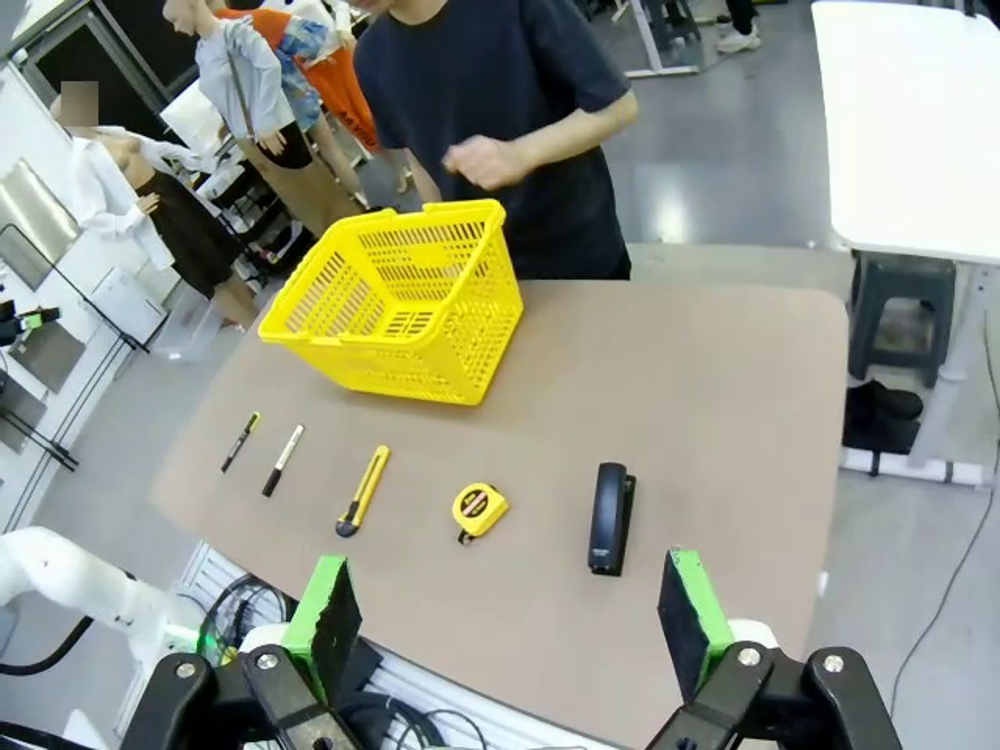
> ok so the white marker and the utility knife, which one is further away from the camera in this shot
The white marker
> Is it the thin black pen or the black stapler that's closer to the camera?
The black stapler
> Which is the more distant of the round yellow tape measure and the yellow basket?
The yellow basket
